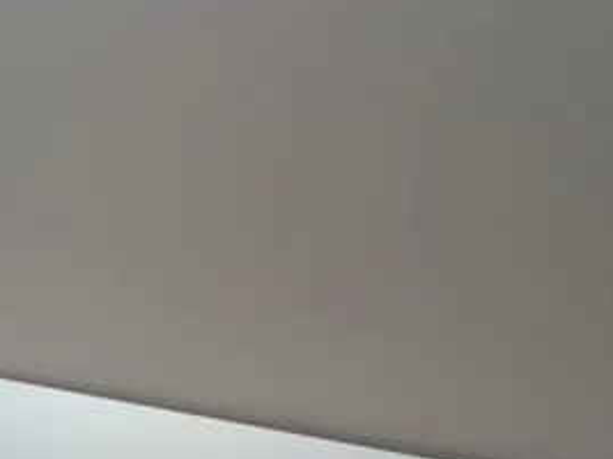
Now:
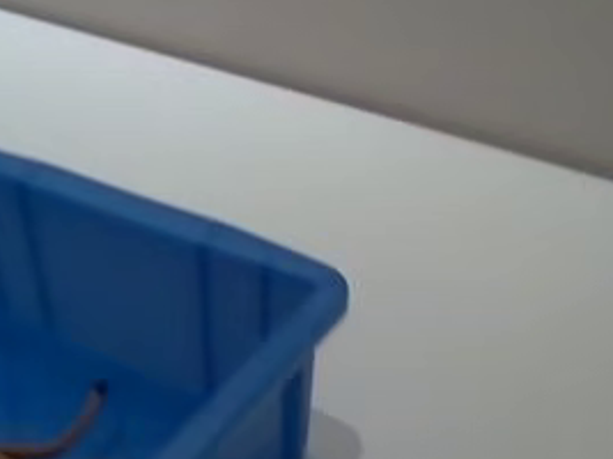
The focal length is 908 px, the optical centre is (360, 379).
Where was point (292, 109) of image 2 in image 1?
[341, 457]
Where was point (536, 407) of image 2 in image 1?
out of view
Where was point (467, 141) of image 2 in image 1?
out of view
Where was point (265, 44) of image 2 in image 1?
[310, 406]
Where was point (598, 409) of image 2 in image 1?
out of view
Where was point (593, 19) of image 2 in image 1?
[583, 371]
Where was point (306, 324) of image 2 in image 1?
out of view
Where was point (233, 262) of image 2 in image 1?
out of view
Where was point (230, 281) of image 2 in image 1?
out of view
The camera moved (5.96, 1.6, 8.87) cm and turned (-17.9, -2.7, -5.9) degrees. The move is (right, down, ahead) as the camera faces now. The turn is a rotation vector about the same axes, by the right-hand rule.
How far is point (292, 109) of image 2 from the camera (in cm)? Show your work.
In image 1: (341, 457)
Lens distortion: small
With the camera's turn undone = (341, 457) rotated by (17.9, 2.7, 5.9) degrees = (391, 170)
Parallax in x = 391 - 292 = 99 px
Pixels from centre = 391 - 360 = 31 px
Depth = (focal length · move right - pixels from centre · move ahead) / parallax = (908 · 5.96 - 31 · 8.87) / 99 = (5411.68 - 274.97) / 99 = 5136.71 / 99 = 51.9 cm
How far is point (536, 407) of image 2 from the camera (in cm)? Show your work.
In image 1: out of view, so can't triangulate
Estimated depth ≈ 34.5 cm
